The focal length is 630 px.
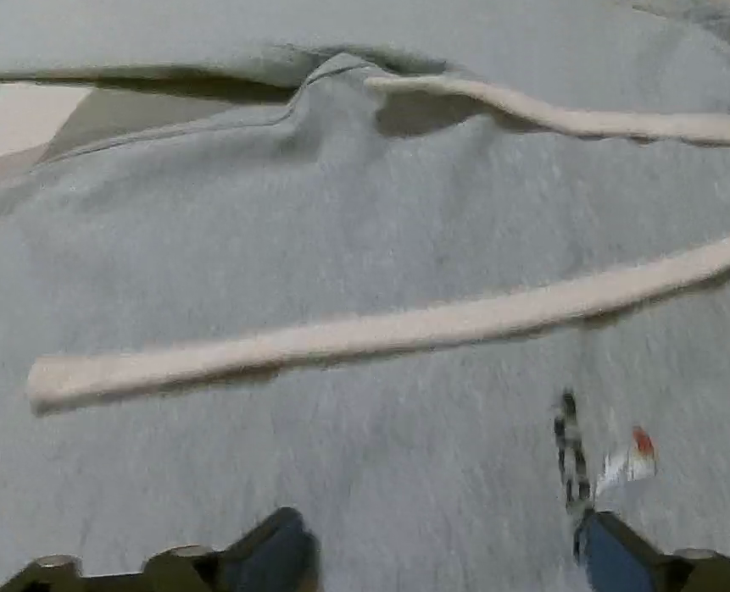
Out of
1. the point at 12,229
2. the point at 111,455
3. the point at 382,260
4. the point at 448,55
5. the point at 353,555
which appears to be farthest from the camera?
the point at 448,55

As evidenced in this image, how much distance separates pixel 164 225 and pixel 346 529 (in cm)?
14.0

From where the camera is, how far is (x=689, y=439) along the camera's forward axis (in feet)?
0.515

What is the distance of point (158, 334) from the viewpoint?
0.201m

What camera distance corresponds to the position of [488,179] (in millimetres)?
233

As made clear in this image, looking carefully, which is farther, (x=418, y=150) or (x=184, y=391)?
(x=418, y=150)

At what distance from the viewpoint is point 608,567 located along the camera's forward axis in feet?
0.362

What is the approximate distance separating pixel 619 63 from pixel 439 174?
164mm

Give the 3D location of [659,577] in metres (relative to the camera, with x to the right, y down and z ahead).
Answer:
(0.047, 0.045, 0.087)

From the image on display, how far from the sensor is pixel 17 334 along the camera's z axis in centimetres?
20.7

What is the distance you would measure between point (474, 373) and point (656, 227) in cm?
9.1

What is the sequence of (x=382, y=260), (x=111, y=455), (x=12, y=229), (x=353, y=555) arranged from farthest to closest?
1. (x=12, y=229)
2. (x=382, y=260)
3. (x=111, y=455)
4. (x=353, y=555)

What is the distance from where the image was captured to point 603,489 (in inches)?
5.92

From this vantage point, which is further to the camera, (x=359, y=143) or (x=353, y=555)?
(x=359, y=143)

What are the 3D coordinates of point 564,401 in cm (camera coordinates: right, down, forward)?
(5.5, 2.9, 16.8)

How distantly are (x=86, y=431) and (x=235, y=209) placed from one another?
0.102 metres

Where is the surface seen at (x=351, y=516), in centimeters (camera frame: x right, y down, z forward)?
(-0.4, 5.6, 15.7)

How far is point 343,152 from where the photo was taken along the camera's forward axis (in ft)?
0.838

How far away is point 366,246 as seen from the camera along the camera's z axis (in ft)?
0.713

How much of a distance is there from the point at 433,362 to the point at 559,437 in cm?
4.2

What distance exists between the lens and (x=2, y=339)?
0.679ft

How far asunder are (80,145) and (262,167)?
0.390 ft

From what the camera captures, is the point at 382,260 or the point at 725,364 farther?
the point at 382,260
